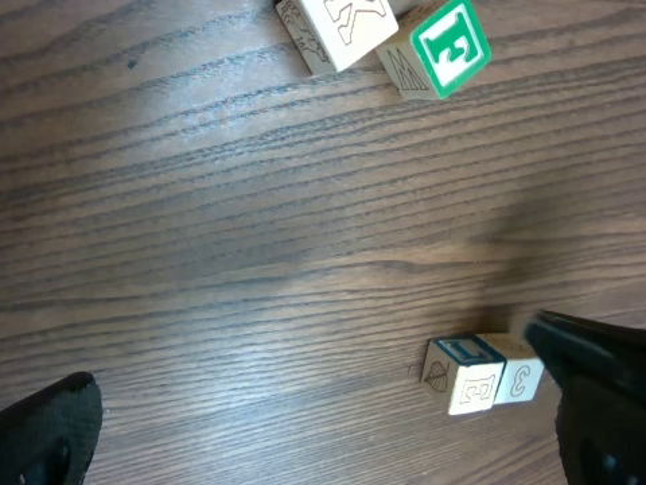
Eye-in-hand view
the pale block at (342, 27) camera distance	6 inches
the surface at (222, 453) depth value	9 inches
the surface at (236, 84) z distance from camera	7 inches
